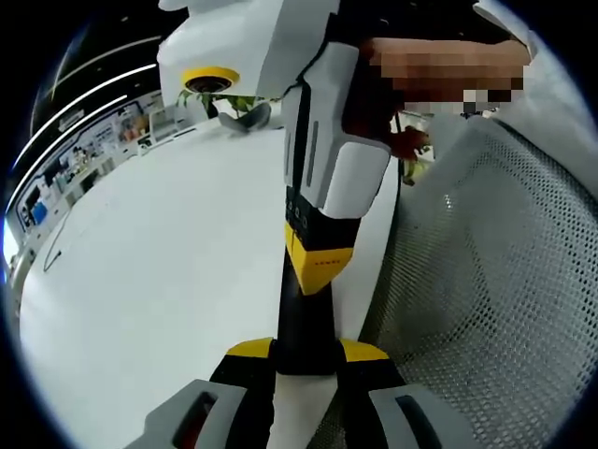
What's the as-the-crow-flies distance from point column 220, row 228 to point column 359, row 256? Give it in cm. Roughly is fine. Format: JSON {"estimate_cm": 15}
the depth at point column 304, row 154? Give it in cm. Roughly is fine. Format: JSON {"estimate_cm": 10}
camera-to-point column 220, row 228 minus camera-to-point column 150, row 306? Give it in cm. Roughly is fine. Format: JSON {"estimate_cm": 7}
How far back from the lens is point column 361, row 255? Give it in cm. Roughly is fine. Format: JSON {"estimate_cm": 18}
i need the depth for point column 408, row 194
Give it in cm. Roughly is fine. Format: JSON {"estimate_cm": 23}
Quick sanity check: point column 250, row 260 more than 9.2 cm out from the camera? Format: JSON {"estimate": true}
How far into the scene is point column 359, row 256, counting from the camera? Give it in cm. Roughly is fine. Format: JSON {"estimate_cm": 18}
